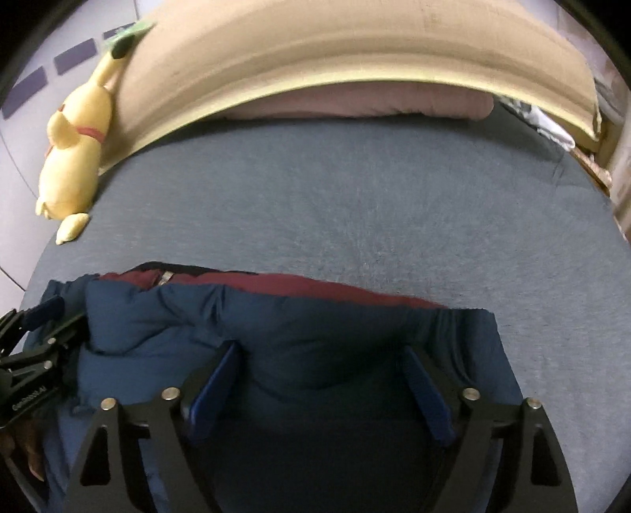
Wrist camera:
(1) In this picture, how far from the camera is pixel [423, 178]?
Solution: 223 mm
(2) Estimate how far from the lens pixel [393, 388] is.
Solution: 112 mm
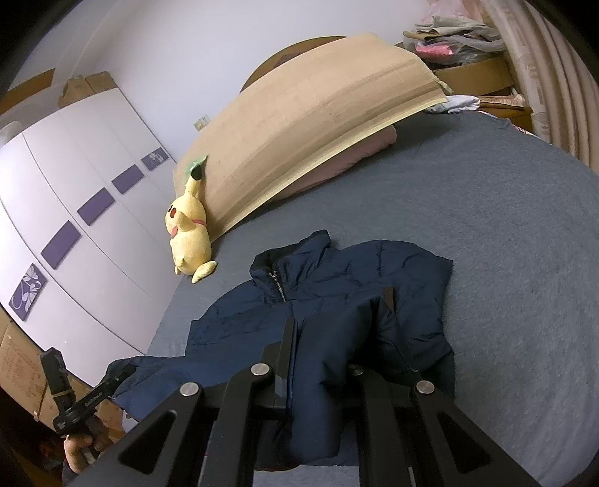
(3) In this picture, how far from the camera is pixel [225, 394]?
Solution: 65 mm
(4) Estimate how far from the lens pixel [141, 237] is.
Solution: 1174 mm
